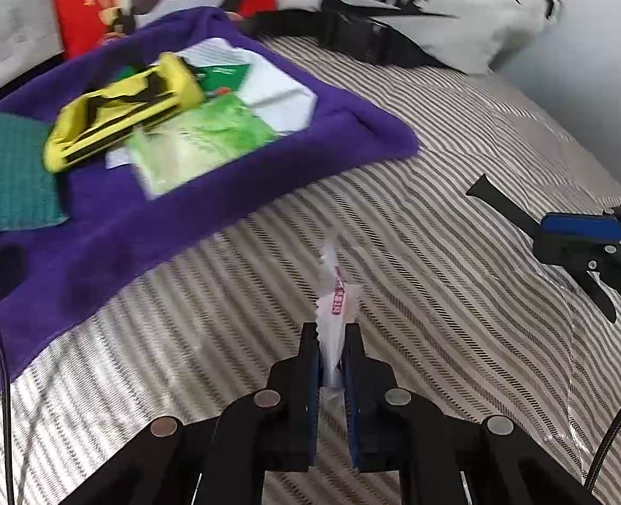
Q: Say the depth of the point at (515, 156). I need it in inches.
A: 9.7 inches.
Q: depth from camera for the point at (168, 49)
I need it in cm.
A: 23.6 centimetres.
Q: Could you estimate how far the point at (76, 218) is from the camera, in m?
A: 0.154 metres.
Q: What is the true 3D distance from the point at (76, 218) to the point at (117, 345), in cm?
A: 7.9 centimetres.
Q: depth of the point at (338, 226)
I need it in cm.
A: 17.7 centimetres.
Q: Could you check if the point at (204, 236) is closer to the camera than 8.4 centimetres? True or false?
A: False.
